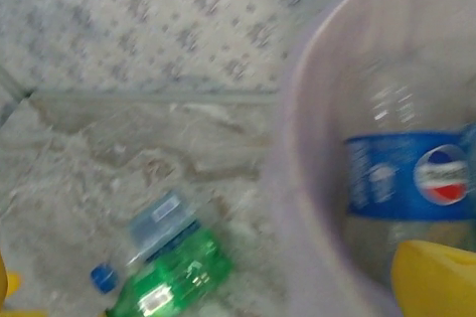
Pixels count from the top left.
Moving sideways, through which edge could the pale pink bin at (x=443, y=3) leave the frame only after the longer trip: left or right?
left

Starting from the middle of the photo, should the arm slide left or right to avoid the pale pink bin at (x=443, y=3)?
left

